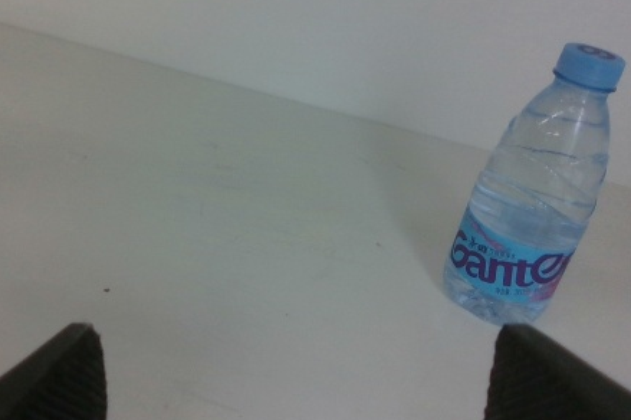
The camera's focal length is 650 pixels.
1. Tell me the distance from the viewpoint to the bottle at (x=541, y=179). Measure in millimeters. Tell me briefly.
The depth of the bottle at (x=541, y=179) is 348 millimeters.
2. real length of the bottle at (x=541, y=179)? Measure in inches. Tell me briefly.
The length of the bottle at (x=541, y=179) is about 6.5 inches.
